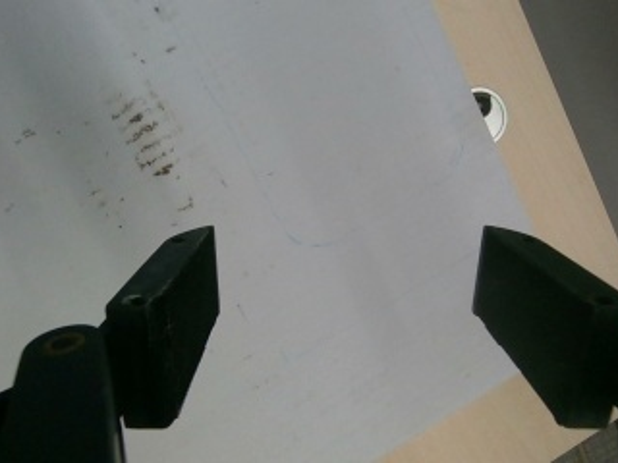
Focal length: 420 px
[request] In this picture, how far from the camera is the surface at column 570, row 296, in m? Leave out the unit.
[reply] 0.072
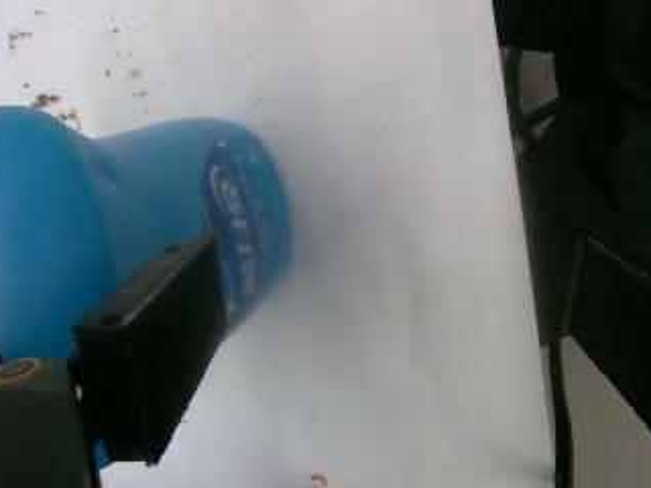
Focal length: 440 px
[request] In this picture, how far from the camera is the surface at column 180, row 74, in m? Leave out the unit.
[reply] 0.234
